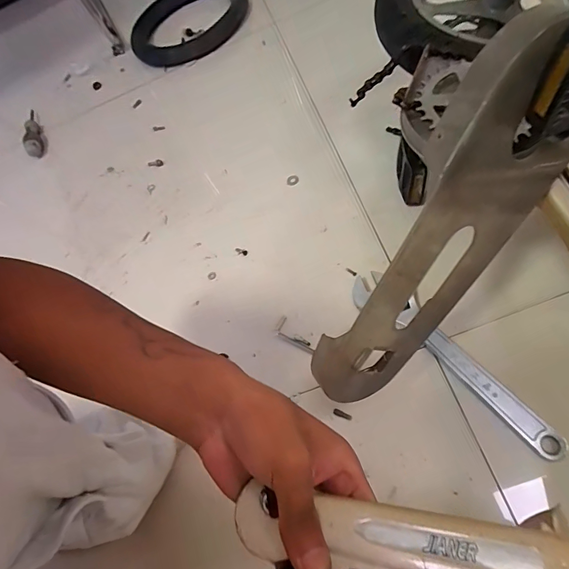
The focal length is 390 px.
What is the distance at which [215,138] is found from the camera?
0.759 metres

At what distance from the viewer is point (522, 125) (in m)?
0.327

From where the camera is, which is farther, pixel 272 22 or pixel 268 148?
pixel 272 22

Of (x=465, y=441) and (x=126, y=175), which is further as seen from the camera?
(x=126, y=175)

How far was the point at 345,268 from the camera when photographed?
547 millimetres

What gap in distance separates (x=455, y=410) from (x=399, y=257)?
0.232 m

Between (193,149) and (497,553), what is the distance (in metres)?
0.756

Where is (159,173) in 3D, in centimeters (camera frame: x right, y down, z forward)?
(-23.2, -20.6, 77.0)

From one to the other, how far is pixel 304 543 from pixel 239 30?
3.272 ft

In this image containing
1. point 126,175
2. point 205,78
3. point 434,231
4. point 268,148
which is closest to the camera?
point 434,231

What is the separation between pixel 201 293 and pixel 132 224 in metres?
0.216

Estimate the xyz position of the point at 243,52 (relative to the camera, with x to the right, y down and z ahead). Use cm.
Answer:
(-8.2, -48.6, 86.6)

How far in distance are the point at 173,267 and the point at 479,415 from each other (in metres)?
0.488

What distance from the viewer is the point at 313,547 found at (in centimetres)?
19.5

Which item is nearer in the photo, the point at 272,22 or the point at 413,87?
the point at 413,87

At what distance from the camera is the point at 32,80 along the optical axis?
1.141m

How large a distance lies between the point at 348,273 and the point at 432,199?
0.280 meters

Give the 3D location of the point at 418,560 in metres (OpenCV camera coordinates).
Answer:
(0.070, 0.145, 0.193)

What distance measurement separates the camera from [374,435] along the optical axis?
0.433 meters

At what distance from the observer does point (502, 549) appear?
0.627 feet

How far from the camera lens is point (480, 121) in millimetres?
251

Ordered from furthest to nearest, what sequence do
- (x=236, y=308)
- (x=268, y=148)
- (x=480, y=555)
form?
(x=268, y=148)
(x=236, y=308)
(x=480, y=555)

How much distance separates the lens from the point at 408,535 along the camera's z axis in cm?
20.2
